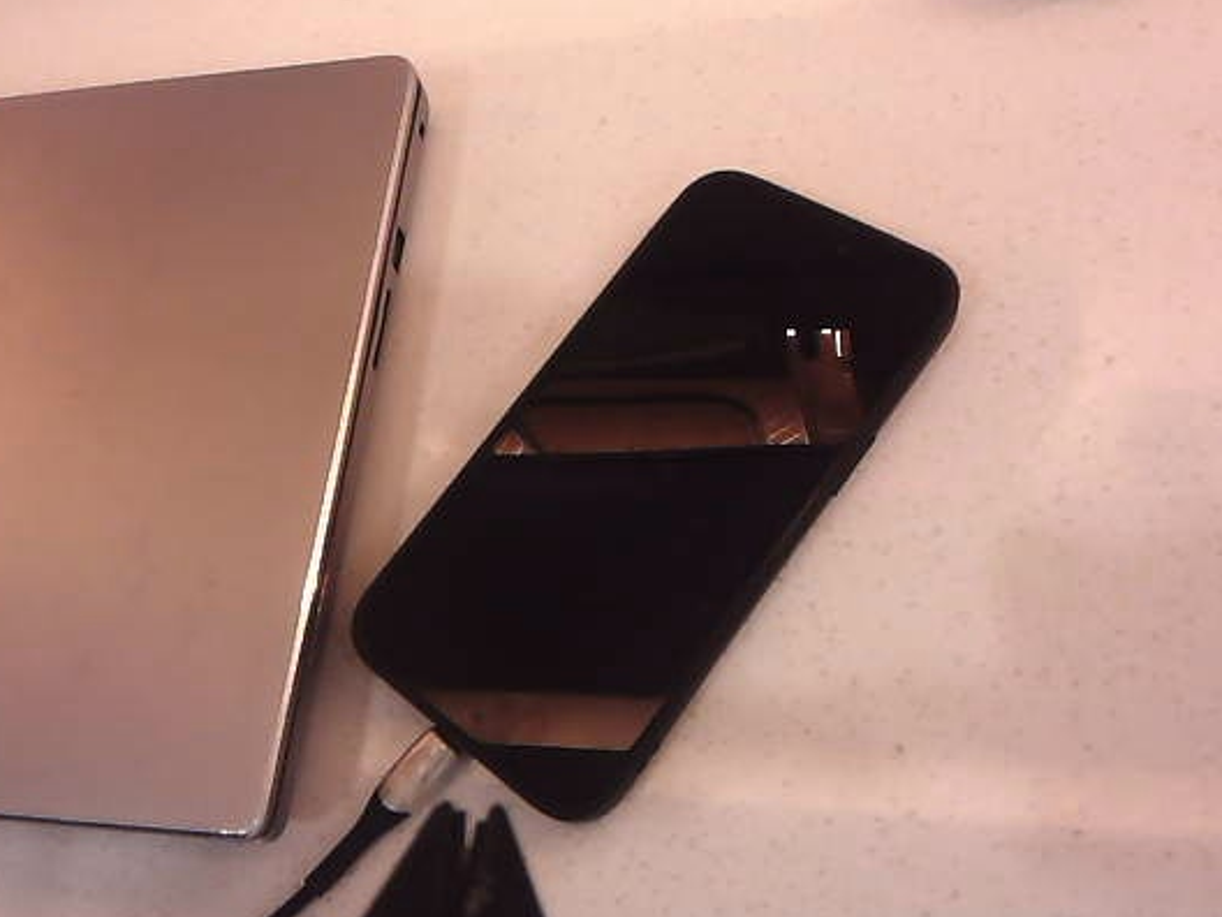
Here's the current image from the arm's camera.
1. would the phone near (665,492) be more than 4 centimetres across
Yes
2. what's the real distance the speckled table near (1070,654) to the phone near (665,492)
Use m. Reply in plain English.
Straight-line distance, the speckled table near (1070,654) to the phone near (665,492): 0.095 metres.
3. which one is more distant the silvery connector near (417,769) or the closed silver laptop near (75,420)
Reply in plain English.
Comparing the closed silver laptop near (75,420) and the silvery connector near (417,769), the more distant object is the closed silver laptop.
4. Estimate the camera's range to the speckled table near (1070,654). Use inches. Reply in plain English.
The distance between the lens and the speckled table near (1070,654) is 9.0 inches.
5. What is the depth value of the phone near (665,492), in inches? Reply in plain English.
Along the camera's viewing axis, the phone near (665,492) is 10.0 inches out.
